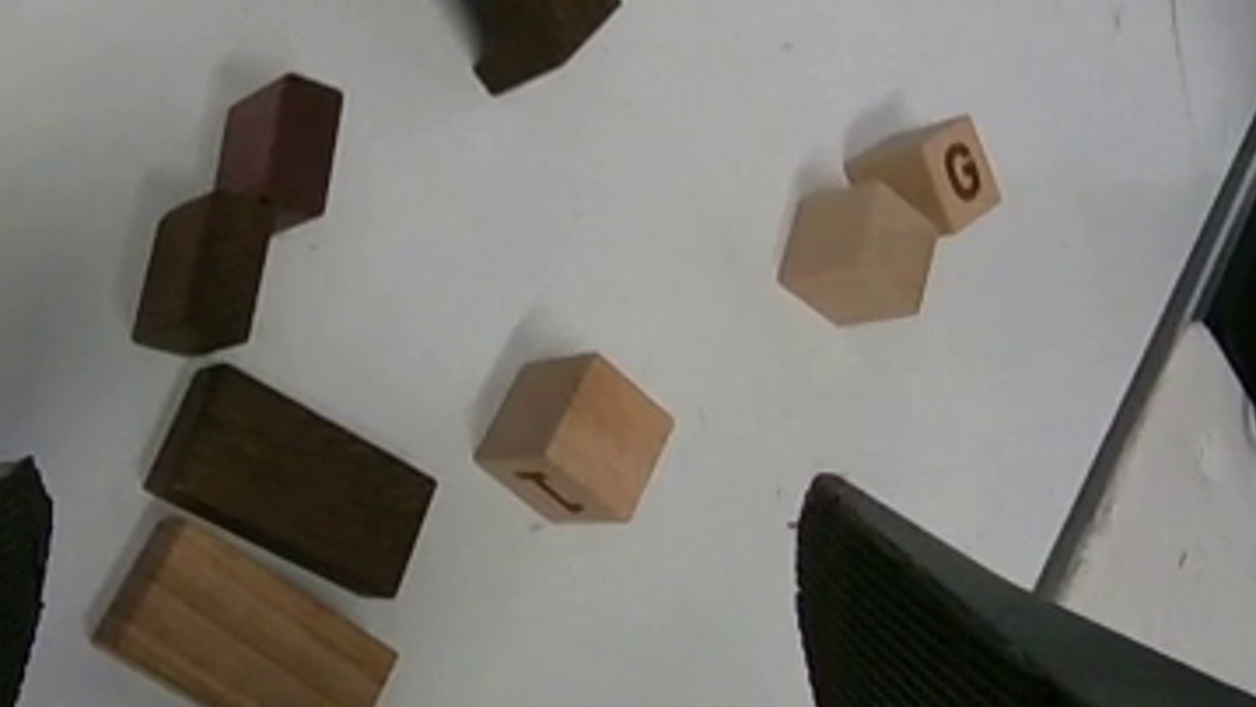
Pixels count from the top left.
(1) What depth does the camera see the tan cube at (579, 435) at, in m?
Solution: 0.318 m
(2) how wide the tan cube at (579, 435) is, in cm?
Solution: 4.0 cm
